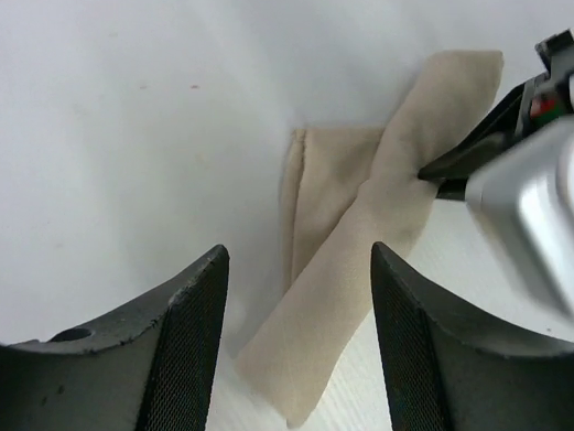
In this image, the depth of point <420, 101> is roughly 28 cm.
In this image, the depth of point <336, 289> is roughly 24 cm.
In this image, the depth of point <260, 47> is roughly 28 cm.
